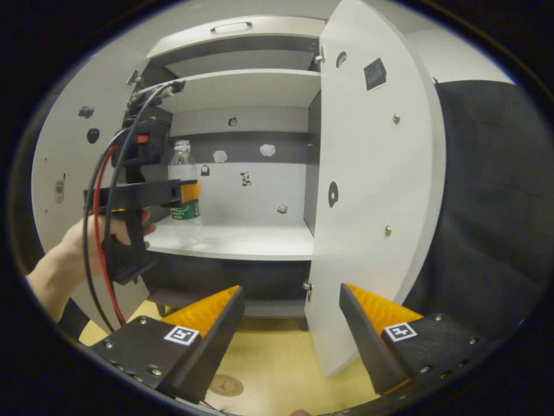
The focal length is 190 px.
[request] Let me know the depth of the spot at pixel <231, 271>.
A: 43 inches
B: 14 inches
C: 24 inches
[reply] C
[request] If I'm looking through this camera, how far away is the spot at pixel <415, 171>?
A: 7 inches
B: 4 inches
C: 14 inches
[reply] B
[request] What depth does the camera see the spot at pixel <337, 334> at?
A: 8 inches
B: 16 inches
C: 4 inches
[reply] A
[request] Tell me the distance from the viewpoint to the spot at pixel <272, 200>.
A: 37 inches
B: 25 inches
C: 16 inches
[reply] B
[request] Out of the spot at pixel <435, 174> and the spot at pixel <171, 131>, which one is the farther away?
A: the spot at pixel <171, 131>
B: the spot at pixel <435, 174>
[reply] A
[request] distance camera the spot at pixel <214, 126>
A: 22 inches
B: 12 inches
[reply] A
